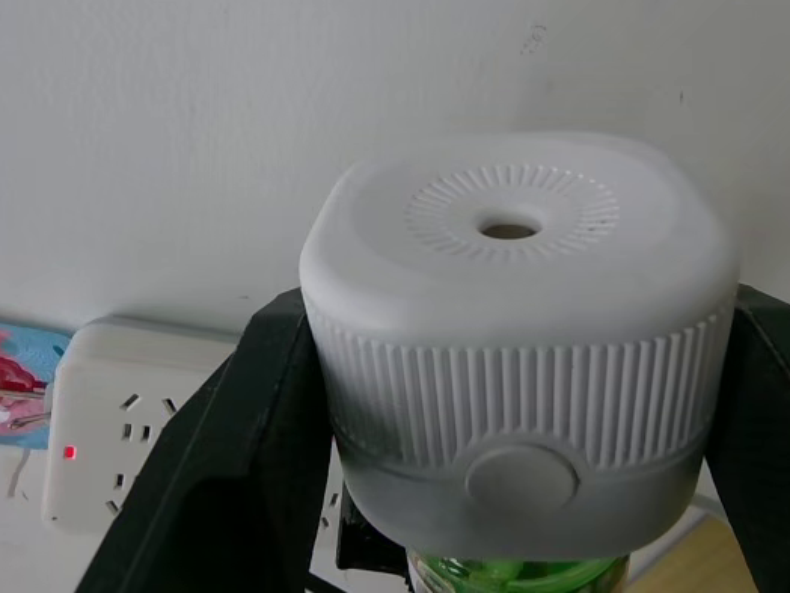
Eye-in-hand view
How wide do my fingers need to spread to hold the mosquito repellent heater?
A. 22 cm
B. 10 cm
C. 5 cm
C
